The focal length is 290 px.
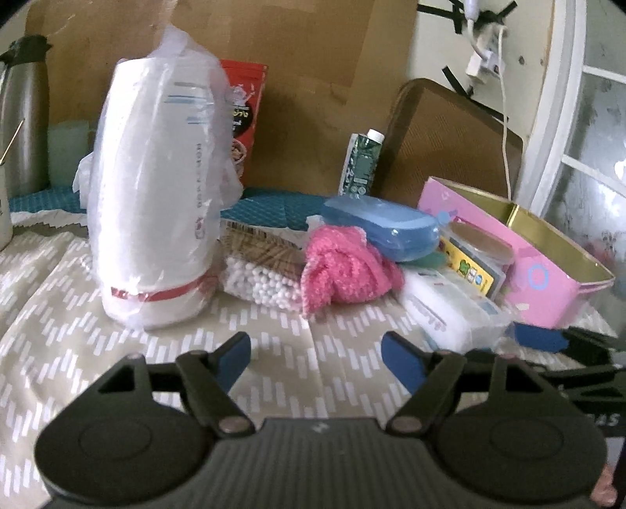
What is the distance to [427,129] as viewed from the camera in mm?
466

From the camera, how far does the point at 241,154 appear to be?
1.136 ft

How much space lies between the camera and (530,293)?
0.258 meters

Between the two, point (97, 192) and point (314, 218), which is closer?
point (97, 192)

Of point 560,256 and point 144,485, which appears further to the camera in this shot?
point 560,256

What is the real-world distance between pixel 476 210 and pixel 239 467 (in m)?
0.374

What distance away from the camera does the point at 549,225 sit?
458 millimetres

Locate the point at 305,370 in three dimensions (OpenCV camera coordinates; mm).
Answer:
(-8, 57, 157)

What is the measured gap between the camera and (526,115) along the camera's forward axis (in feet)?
1.656

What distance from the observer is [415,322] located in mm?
214

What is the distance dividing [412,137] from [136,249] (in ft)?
1.606

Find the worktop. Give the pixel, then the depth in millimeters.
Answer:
[273, 352], 163 millimeters

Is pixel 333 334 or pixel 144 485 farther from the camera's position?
pixel 333 334

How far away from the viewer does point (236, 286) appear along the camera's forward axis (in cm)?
18.0

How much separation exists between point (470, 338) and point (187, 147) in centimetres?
20.3

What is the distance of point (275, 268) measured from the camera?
0.626 ft

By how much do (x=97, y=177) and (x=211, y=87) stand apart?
0.077 m

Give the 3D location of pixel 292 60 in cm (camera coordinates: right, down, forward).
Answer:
(-4.3, -32.9, 37.5)
